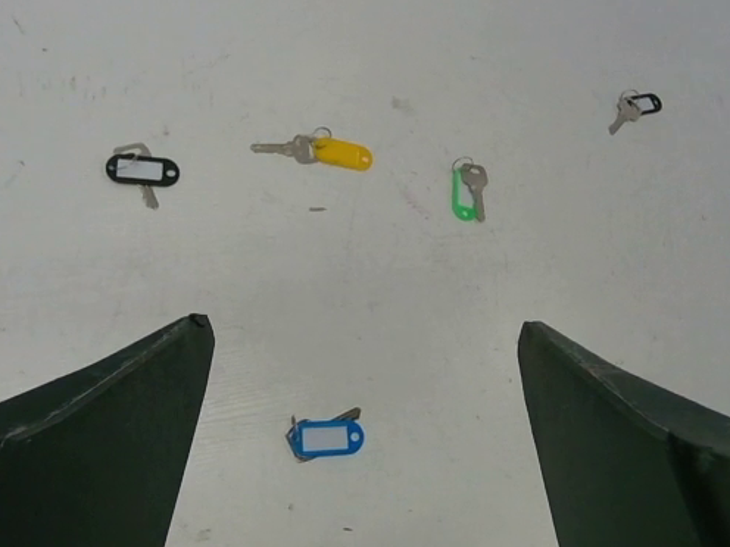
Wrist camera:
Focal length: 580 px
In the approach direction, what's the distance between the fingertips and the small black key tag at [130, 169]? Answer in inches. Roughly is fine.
about 9 in
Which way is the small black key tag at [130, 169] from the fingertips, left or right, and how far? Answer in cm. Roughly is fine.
left by 17 cm
